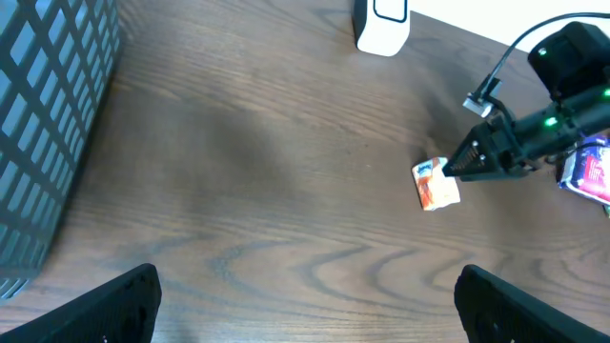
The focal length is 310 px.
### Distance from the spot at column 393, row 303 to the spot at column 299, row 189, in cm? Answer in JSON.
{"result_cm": 20.6}

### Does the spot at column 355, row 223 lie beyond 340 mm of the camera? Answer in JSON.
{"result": true}

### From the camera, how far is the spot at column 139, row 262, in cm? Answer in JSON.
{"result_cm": 34.0}

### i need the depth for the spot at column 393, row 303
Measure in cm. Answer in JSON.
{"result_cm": 43.0}

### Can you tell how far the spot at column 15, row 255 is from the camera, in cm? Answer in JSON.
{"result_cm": 24.2}

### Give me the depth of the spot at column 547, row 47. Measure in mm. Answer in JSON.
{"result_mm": 369}

